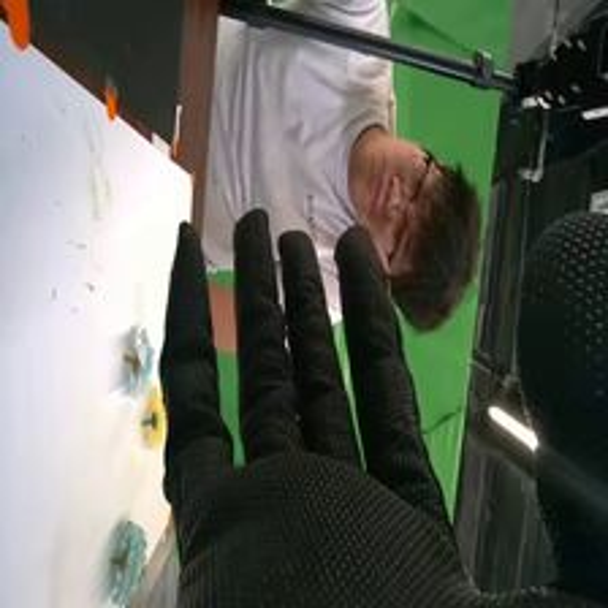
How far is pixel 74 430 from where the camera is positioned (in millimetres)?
233

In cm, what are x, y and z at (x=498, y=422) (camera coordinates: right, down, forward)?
(160.8, 56.9, 256.1)

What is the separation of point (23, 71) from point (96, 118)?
0.060m

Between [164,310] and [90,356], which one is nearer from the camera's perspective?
[90,356]

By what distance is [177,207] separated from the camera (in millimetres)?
388

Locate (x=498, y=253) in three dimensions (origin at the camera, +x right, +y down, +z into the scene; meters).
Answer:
(1.829, -0.259, 2.916)

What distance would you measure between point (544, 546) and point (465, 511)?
0.746m

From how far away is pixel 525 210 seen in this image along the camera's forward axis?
264.6cm

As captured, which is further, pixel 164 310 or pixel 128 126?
pixel 164 310

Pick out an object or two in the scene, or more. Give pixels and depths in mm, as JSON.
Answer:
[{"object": "yellow flower", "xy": [156, 419], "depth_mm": 351}]

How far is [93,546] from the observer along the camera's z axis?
0.268 meters

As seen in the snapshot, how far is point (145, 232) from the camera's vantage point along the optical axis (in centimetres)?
31.4

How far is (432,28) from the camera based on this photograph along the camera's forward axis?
1.360 metres

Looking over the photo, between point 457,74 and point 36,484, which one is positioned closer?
point 36,484

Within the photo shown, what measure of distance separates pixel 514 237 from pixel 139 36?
3185mm

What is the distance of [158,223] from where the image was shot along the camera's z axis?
0.339 m

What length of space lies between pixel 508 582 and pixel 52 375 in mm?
2852

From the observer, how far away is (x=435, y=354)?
1501 millimetres
